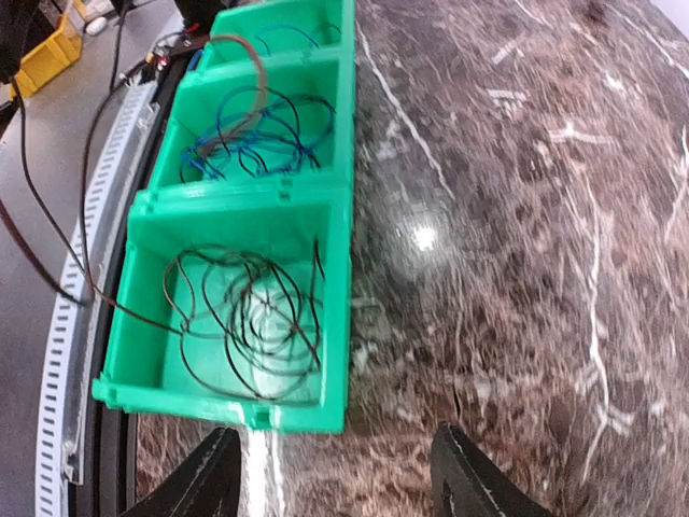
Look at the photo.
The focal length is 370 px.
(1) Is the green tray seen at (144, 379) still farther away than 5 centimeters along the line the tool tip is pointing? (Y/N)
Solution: Y
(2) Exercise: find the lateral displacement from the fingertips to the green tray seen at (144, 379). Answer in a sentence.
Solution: I need to move sideways to line up with the green tray seen at (144, 379), and the move is 13.5 centimeters to the left.
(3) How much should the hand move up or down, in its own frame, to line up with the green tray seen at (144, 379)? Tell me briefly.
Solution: Shift 8.9 centimeters down.
